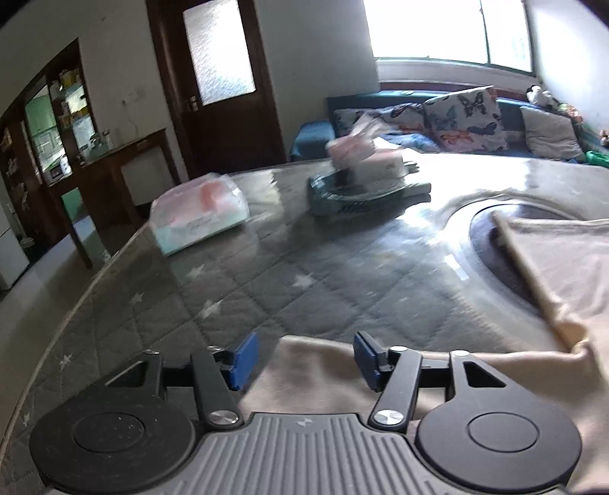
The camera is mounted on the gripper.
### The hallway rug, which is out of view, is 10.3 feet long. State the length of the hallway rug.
The hallway rug is 10.3 feet long.

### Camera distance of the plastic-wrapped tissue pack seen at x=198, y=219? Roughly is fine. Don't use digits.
Thirteen inches.

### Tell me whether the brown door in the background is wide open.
No, the brown door looks closed.

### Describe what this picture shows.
A black gripper with blue tips reaches over a table with a grey quilted cover, a beige cloth and plastic-wrapped packs, with a blue sofa, a window and a brown door behind.

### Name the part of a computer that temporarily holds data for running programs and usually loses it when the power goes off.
That part is the RAM, or random-access memory.

